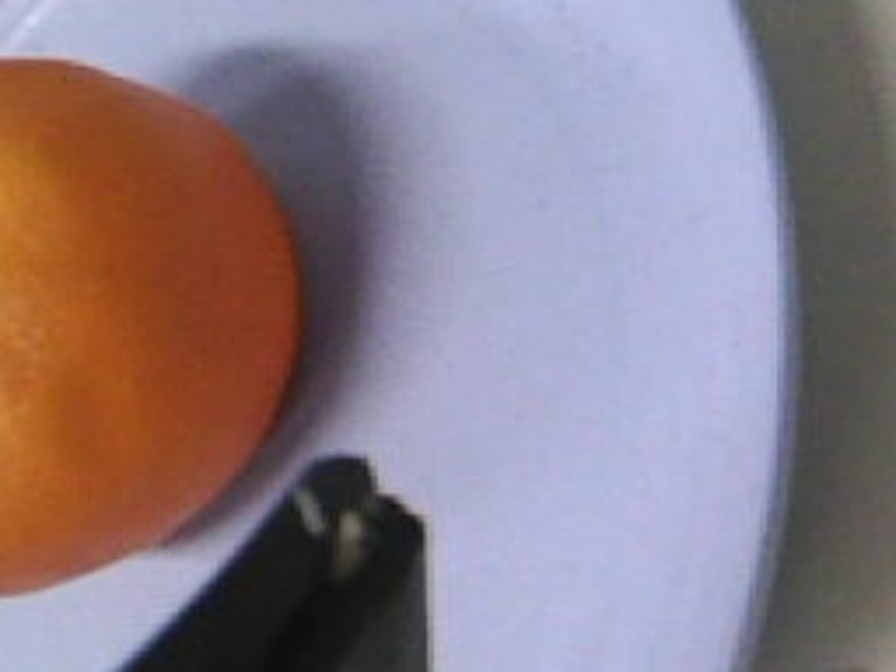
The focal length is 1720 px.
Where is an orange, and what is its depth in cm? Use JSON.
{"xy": [29, 281], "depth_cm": 20.7}
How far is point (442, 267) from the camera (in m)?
0.248
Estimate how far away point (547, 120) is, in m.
0.245
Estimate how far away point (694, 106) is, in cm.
23.2
